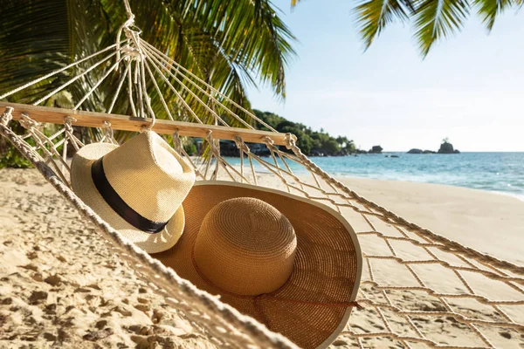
Query: What depth does the camera see the hat crown at (x=245, y=247) at? A rough figure will do.
Result: approximately 37 inches
Query: Report the depth value at the fedora straw hat at (x=135, y=188). A rough figure will do.
Result: approximately 37 inches
Query: Next, the distance between the fedora straw hat at (x=135, y=188) and the hat crown at (x=245, y=247). A rough figure will do.
Result: approximately 9 inches
Query: Estimate the camera's range to the hat brim at (x=109, y=213). A rough figure will do.
Result: approximately 37 inches
Query: Using depth, how far is the surface at (x=141, y=171) from the hat brim at (x=109, y=213)? A rough figure will do.
Result: approximately 4 inches
Query: Work out how far the surface at (x=141, y=171) is from the camera's viewpoint. A rough figure will do.
Result: approximately 37 inches
